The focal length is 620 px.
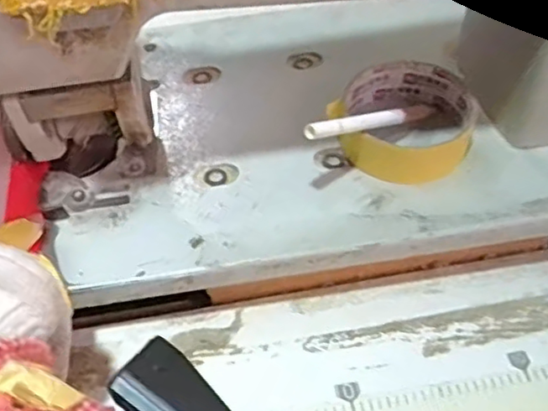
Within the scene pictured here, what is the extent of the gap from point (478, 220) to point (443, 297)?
0.06m

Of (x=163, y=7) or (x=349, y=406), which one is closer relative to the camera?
(x=163, y=7)

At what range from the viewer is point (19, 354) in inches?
8.96

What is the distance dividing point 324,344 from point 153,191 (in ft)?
0.46

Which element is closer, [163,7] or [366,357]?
[163,7]

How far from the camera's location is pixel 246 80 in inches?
17.77

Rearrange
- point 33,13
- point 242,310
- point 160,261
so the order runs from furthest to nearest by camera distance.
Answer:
1. point 242,310
2. point 160,261
3. point 33,13

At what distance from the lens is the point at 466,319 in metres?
0.38

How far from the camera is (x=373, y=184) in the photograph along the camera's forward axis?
0.38 meters

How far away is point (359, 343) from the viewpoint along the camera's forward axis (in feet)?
1.22

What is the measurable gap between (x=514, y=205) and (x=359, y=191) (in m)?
0.09

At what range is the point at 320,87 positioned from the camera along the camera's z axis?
44.7 cm

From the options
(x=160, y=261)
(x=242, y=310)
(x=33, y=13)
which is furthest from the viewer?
(x=242, y=310)

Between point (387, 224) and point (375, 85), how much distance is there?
107 mm

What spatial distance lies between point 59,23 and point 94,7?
1.7 cm

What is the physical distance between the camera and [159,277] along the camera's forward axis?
13.51 inches

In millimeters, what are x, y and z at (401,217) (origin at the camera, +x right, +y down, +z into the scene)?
(74, 7, 364)

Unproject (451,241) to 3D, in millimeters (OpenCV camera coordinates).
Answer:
(102, 21, 362)

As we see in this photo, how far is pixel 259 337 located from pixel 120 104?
0.16 m

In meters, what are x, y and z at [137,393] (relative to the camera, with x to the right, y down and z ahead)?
(-0.050, 0.069, 0.227)

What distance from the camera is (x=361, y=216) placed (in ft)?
1.20

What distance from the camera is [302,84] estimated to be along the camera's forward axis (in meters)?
0.45

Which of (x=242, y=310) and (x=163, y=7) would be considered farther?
(x=242, y=310)
